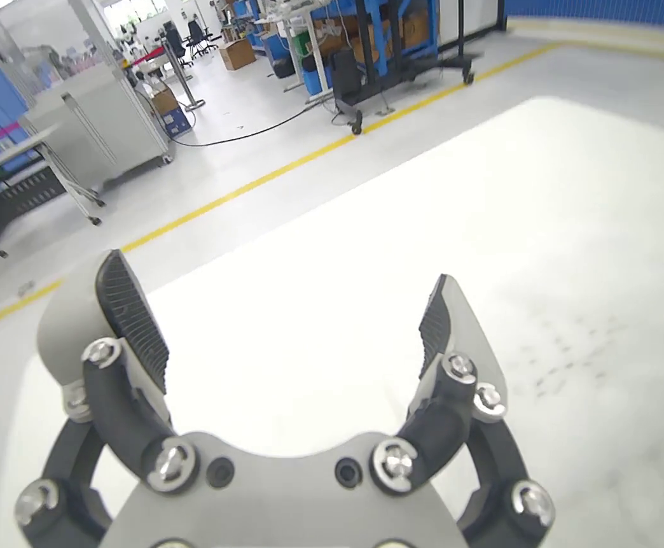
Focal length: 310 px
What distance separates the spot at (277, 260) from the camera?
Answer:
Roughly 0.43 m.
Please verify whether the lens is less than 5 m from the spot at (181, 130). True or false?
Answer:
True.
What's the depth of the spot at (159, 312) in this frame?
Answer:
Roughly 0.40 m.
Camera-to-spot at (9, 15) range?
Answer:
Roughly 1.77 m.
Give me the depth of the spot at (105, 54).
Answer:
Roughly 2.14 m.
How far is the spot at (245, 384) from where the picture was taken?
Answer:
Roughly 0.32 m.
If you measured straight from the spot at (245, 384) to the spot at (577, 2) with a ruler, what would you get?
Answer:
Roughly 3.72 m.
